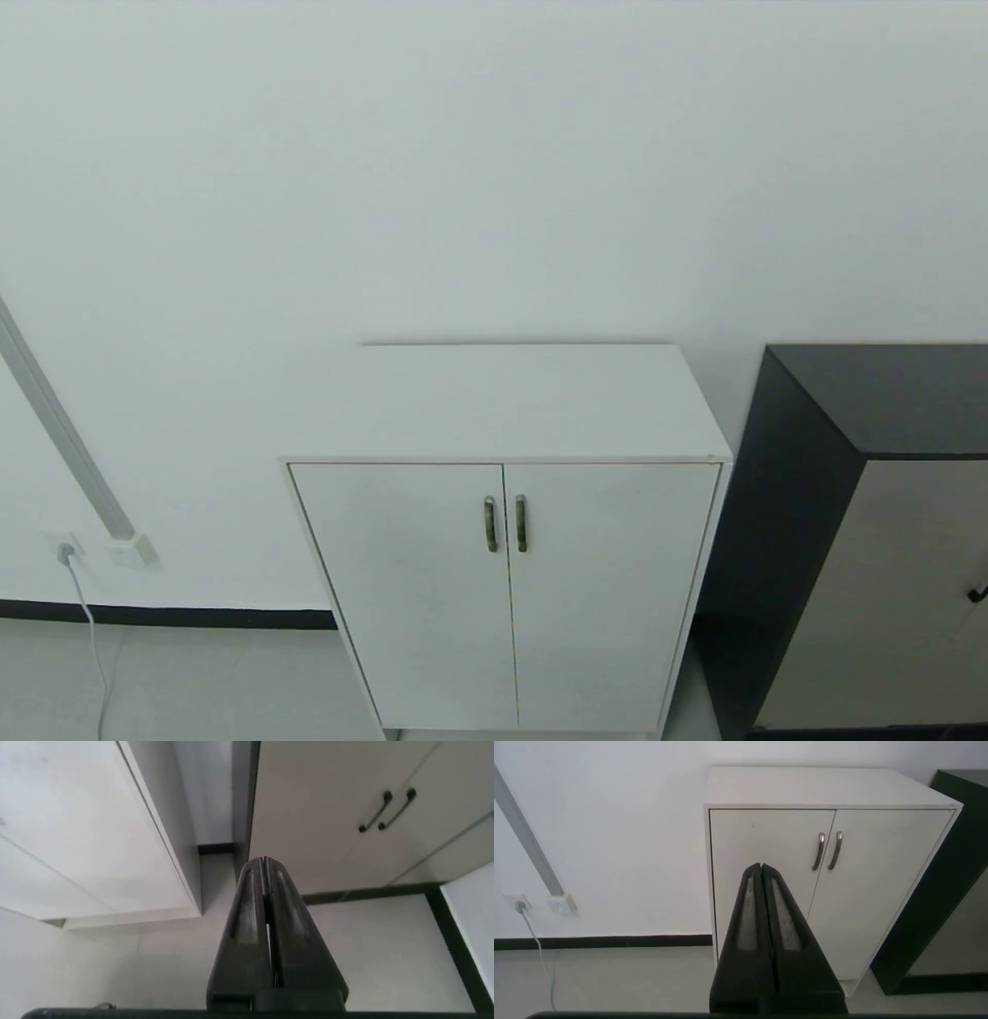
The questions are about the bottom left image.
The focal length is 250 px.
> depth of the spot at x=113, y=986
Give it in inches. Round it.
About 40 inches.
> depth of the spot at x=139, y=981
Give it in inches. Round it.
About 40 inches.
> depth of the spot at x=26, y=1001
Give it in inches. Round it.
About 38 inches.
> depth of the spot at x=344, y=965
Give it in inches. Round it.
About 43 inches.
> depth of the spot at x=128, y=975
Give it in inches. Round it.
About 40 inches.
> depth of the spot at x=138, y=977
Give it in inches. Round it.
About 40 inches.
